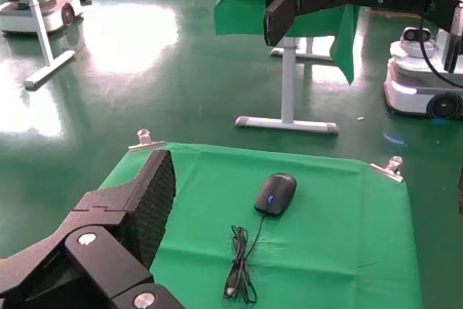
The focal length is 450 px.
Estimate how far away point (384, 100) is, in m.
2.57
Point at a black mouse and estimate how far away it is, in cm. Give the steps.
Position in the image: (275, 192)
Endpoints: (265, 215), (286, 173)
Apparent span = √((286 − 265)² + (215 − 173)²) = 47 px
Actual span ≈ 8.9 cm
Depth = focal length × actual span ÷ apparent span = 450 × 8.9 ÷ 47 = 85.2 cm
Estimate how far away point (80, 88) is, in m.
2.58
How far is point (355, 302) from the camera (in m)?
0.65
